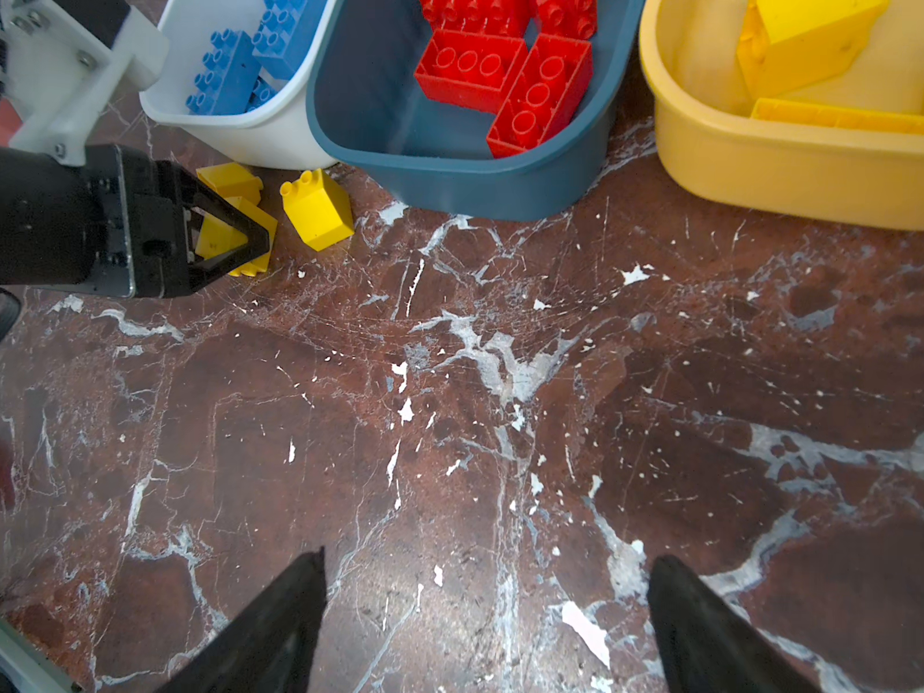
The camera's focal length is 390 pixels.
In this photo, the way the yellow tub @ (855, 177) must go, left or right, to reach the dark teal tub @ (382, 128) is left.
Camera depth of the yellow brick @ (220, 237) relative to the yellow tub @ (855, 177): farther.
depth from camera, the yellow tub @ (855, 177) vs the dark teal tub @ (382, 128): closer
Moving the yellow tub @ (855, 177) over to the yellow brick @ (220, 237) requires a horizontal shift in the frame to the left.
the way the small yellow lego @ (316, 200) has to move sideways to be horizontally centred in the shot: right.
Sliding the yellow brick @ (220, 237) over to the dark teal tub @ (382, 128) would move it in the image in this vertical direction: up.
